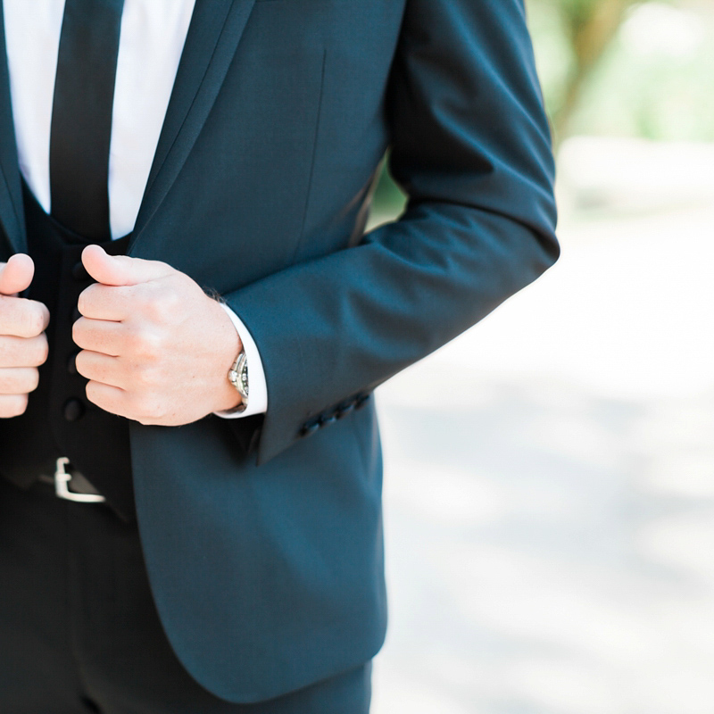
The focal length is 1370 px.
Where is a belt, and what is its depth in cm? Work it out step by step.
Location: (70, 483)
Opposite edges: (41, 474), (103, 502)
Size in pixels = √((103 − 41)² + (502 − 474)²) = 68 px
Actual size ≈ 4.7 cm
Distance from the camera = focal length × actual size / size in pixels = 1370 × 4.7 / 68 = 94.7 cm
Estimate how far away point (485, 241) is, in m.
0.911
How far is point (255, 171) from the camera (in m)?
0.914
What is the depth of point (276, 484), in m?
0.952
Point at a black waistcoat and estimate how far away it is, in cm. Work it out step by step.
Location: (62, 381)
Opposite edges: (24, 186), (124, 516)
Size in pixels = √((124 − 24)² + (516 − 186)²) = 345 px
Actual size ≈ 23.9 cm
Distance from the camera = focal length × actual size / size in pixels = 1370 × 23.9 / 345 = 94.9 cm
